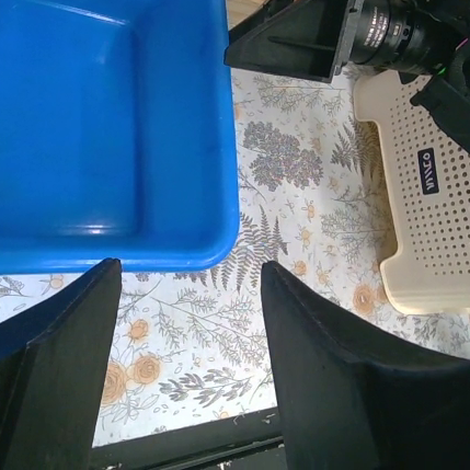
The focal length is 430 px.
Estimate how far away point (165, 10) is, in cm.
43.0
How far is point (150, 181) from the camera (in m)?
0.441
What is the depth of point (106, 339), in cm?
13.0
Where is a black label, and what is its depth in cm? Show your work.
Position in the image: (426, 157)
Endpoints: (425, 149), (430, 193)
Size in the image = sqrt((430 - 425)^2 + (193 - 149)^2) = 44 px
True size: about 5.6 cm
Distance = focal length * true size / size in the image = 430 * 5.6 / 44 = 54.7 cm
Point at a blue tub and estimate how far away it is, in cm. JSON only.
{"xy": [38, 102], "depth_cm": 41.2}
